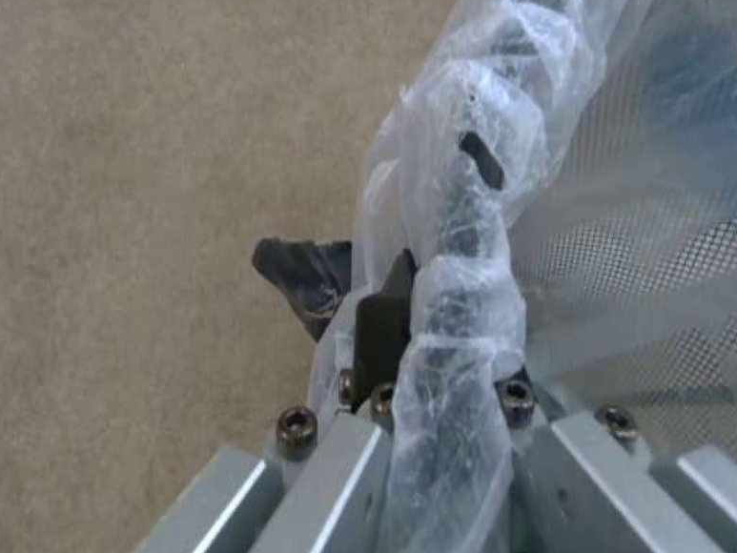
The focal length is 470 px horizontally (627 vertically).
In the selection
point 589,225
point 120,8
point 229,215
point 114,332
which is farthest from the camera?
point 120,8

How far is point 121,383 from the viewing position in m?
0.364

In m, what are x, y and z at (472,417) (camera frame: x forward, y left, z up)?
(0.102, -0.023, -0.023)

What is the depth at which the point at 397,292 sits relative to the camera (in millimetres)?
129

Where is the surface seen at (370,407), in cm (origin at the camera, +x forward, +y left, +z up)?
(11.3, -0.1, -2.4)

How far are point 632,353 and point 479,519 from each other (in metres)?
0.162

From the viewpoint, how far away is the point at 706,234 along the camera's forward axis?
7.92 inches

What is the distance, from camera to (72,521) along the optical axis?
334 millimetres

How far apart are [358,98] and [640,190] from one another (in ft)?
1.022

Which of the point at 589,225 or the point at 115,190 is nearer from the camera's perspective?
the point at 589,225

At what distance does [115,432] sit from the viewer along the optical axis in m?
0.354

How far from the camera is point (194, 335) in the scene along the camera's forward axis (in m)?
0.383

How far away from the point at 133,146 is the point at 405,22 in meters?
0.293

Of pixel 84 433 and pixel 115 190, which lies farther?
pixel 115 190

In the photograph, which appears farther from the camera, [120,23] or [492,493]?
[120,23]

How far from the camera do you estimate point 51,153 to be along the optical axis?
0.409m

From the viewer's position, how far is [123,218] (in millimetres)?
402

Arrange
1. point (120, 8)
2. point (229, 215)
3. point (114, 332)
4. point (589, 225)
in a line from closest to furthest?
point (589, 225) < point (114, 332) < point (229, 215) < point (120, 8)

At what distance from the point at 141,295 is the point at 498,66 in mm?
349

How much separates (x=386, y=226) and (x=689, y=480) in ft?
0.325

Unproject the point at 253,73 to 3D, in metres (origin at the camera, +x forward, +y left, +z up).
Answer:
(0.463, 0.112, 0.149)

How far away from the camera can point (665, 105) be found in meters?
0.197

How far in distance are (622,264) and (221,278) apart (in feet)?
0.999
